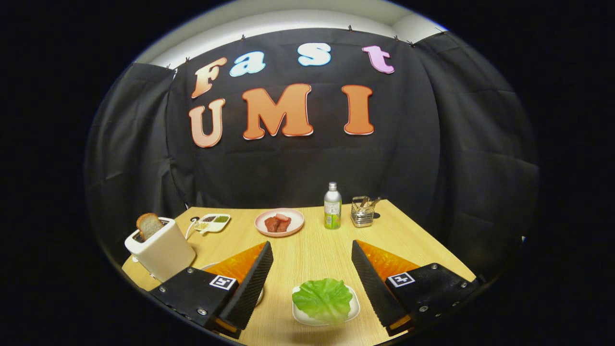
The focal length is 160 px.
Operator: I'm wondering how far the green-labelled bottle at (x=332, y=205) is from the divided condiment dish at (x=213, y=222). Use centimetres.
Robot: ~49.1 centimetres
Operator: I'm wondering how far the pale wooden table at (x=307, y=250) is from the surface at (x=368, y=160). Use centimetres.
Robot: ~56.6 centimetres
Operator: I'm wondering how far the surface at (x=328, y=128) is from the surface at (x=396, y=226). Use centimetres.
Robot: ~57.7 centimetres
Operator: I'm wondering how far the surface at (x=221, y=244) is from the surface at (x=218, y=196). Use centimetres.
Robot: ~53.3 centimetres
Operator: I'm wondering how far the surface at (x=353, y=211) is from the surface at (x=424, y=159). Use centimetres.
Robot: ~57.0 centimetres
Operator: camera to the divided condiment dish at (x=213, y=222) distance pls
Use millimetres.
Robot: ~544 millimetres
